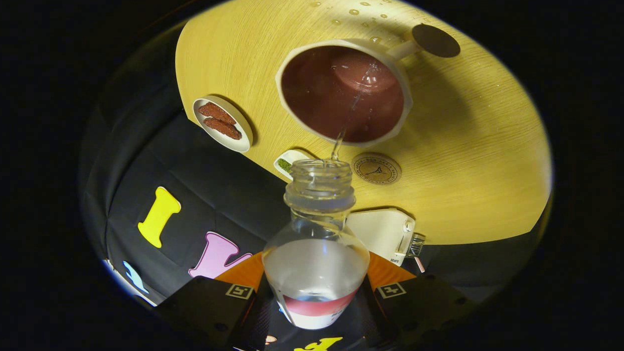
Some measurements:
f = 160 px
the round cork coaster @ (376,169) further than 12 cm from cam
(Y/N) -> Y
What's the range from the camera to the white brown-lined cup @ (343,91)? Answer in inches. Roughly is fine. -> 6 in
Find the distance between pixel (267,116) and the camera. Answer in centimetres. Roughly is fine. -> 30 cm
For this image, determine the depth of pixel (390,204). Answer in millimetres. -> 401 mm
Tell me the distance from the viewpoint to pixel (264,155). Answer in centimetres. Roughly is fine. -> 48 cm
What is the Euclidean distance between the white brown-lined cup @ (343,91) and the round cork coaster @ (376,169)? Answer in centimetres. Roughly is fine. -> 19 cm
